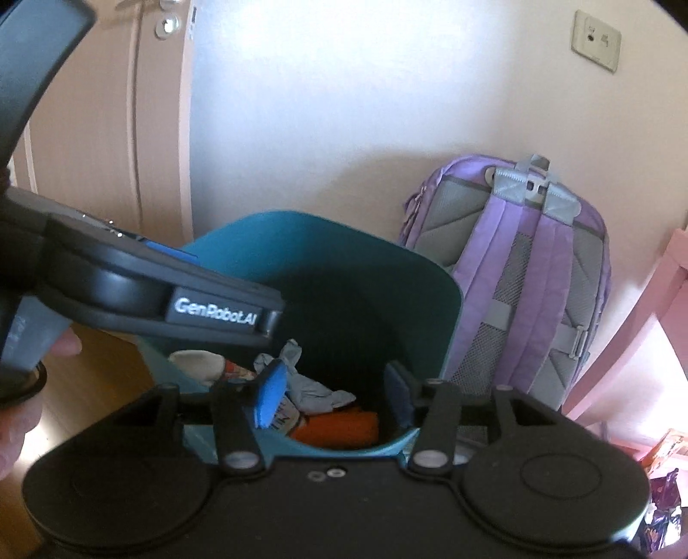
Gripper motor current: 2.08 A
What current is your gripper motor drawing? 2.08 A
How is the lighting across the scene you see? The wall and the right side are brightly lit, while the inside of the container is in shadow.
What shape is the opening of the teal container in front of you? It is roughly rectangular with rounded corners.
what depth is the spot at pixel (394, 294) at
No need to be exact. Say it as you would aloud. Thirty-three centimetres.
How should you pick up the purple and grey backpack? Grip its top handle or a strap.
